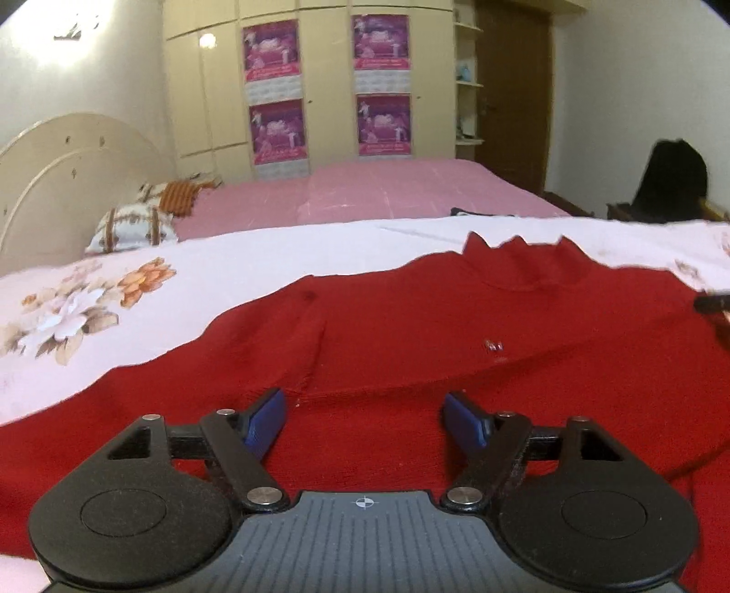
the floral bedsheet at 227,274 distance from lens: 27.9 cm
the red garment at 456,346 distance from lens: 18.8 cm
the point at 564,253 distance from lens: 27.2 cm
the point at 97,137 distance from lens: 106.8 cm
the point at 348,174 distance from lens: 158.6 cm
the point at 128,190 distance from lens: 139.4 cm
the point at 334,38 distance from lens: 170.9 cm
viewer distance to the point at 140,231: 100.7 cm
